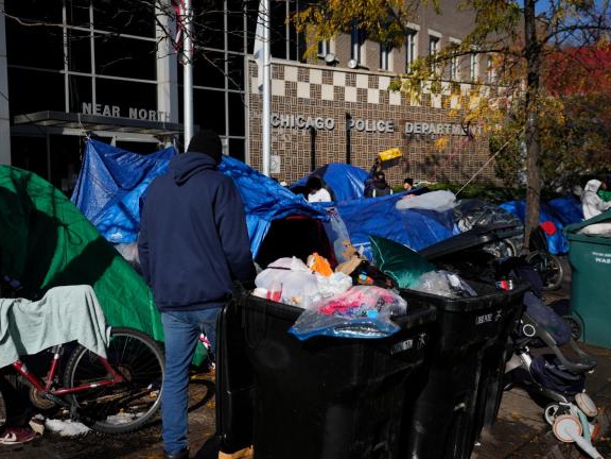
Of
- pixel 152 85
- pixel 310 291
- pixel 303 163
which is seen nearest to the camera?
pixel 310 291

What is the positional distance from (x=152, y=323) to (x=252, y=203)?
2.37 meters

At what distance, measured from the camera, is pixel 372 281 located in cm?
359

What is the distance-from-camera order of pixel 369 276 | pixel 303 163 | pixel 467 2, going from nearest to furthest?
pixel 369 276, pixel 467 2, pixel 303 163

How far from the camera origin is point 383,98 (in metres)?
19.9

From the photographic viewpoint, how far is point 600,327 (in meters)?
6.55

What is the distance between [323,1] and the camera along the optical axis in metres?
10.0

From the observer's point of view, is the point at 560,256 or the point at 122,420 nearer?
the point at 122,420

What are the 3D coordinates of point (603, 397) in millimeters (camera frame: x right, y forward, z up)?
(2362, 5191, -1337)

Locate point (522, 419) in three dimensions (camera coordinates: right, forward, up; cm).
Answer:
(158, 473, -138)

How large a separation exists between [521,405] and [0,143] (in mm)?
10328

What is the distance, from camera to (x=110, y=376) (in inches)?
170

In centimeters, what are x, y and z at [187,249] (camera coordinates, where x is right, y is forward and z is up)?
(-63, 335, -10)

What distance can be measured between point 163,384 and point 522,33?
1583cm

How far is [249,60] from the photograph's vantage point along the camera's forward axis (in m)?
16.7

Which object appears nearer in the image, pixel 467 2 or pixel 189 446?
pixel 189 446

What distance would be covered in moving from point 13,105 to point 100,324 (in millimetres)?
9945

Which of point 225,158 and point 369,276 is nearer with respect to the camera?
point 369,276

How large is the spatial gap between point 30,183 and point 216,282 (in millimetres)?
2952

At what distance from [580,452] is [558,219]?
366 inches

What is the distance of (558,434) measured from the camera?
4.34m

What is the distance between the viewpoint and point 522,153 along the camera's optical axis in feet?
56.8

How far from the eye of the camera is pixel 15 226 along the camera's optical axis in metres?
5.09
